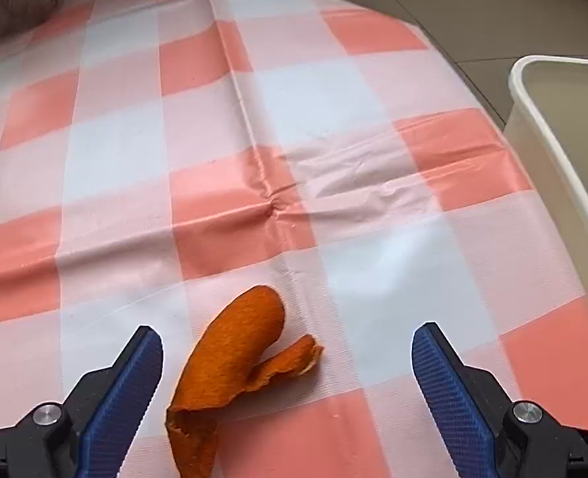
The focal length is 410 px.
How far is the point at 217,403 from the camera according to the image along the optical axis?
11.2cm

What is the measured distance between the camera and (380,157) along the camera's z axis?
182 millimetres

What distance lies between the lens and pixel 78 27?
25.5 cm

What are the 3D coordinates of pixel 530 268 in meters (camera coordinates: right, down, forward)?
(0.102, 0.013, 0.154)

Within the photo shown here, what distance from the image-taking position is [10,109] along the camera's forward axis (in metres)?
0.213

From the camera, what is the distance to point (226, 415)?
0.130 meters

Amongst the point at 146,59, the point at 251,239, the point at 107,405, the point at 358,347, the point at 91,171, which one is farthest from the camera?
the point at 146,59

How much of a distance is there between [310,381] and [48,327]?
0.110m

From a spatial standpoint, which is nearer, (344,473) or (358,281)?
(344,473)

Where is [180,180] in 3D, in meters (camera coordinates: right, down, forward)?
(-0.051, -0.026, 0.178)

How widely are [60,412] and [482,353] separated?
0.453ft

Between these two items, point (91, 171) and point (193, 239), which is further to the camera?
point (91, 171)

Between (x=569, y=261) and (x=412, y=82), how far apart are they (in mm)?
127

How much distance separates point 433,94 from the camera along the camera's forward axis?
8.08 inches

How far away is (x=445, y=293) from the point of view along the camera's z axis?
15.0 centimetres

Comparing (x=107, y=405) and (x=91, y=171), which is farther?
(x=91, y=171)

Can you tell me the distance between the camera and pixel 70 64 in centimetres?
23.0

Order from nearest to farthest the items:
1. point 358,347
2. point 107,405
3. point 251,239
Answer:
point 107,405 < point 358,347 < point 251,239

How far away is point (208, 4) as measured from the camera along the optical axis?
0.247 meters

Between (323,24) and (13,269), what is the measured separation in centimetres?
23.0

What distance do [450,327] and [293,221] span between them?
75mm

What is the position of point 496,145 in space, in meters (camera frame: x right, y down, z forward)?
(0.104, -0.047, 0.187)
